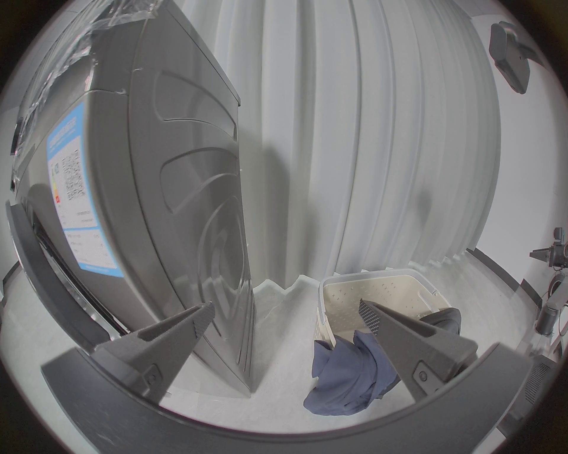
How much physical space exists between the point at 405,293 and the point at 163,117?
0.727m

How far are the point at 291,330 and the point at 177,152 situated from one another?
28.31 inches

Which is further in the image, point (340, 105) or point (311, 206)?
point (311, 206)

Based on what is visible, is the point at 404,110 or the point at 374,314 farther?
the point at 404,110

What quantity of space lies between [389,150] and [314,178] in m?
0.345

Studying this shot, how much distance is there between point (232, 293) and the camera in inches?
11.95

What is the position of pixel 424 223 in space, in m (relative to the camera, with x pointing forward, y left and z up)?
(0.710, -0.828, 0.021)

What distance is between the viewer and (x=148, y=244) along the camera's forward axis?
88 millimetres

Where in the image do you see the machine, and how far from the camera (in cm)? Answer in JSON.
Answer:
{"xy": [177, 195], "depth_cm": 12.7}

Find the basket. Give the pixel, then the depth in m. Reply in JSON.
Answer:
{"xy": [379, 289], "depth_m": 0.456}

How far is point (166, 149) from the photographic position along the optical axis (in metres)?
0.103

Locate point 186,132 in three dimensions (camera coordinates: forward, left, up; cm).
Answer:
(12.9, 10.2, 9.9)

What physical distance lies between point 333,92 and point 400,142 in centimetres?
39.5

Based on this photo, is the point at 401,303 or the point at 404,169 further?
the point at 404,169

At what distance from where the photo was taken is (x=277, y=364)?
457mm

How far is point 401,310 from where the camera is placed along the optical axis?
0.451m

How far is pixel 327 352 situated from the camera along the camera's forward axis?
0.782 feet

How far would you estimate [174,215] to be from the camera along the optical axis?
0.123 metres

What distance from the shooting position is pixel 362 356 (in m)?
0.208

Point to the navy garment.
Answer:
(349, 379)
